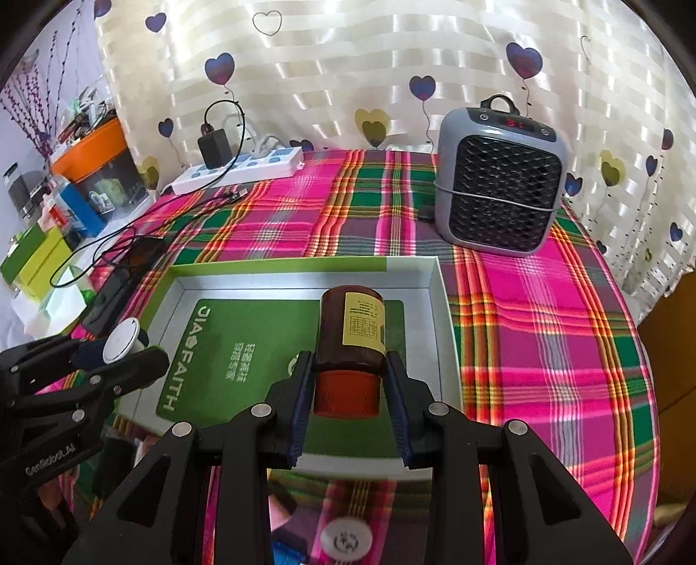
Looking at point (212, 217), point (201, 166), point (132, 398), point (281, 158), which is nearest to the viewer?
point (132, 398)

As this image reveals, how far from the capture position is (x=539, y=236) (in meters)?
0.19

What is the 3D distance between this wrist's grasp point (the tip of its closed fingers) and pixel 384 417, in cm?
5.2

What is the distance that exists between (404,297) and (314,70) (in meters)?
0.39

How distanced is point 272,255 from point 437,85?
0.36 meters

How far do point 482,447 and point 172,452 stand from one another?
0.295 ft

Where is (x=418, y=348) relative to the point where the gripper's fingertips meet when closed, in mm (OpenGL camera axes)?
(49, -3, -49)

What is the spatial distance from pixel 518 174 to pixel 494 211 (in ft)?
0.13

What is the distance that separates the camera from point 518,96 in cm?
28.1

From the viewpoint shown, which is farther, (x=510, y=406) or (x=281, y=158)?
(x=281, y=158)

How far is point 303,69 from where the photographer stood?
31.8 cm

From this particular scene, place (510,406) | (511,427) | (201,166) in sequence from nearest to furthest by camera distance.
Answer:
(511,427), (510,406), (201,166)

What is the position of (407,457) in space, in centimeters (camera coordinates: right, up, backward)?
(1.8, -4.9, -6.6)

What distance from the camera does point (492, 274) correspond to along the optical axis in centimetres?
21.6

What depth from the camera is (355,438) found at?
0.14 meters

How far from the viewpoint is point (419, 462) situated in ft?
0.21

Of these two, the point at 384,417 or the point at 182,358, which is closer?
the point at 384,417

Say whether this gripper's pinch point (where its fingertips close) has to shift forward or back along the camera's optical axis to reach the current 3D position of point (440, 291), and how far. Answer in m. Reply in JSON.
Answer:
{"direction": "forward", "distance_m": 0.045}

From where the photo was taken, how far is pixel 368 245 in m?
0.25

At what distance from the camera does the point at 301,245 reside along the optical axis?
0.26 meters

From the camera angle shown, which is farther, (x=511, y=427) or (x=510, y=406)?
(x=510, y=406)

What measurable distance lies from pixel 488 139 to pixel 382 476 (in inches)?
9.36

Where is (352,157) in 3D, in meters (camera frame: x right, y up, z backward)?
(0.011, 0.224, -0.408)

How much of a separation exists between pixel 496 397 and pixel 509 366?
0.088 ft

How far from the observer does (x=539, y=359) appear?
16.0cm

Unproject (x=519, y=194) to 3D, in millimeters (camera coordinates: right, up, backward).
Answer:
(140, 79, -173)

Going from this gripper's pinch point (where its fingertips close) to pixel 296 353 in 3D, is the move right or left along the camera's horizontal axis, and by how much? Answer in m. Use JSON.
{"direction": "left", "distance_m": 0.036}
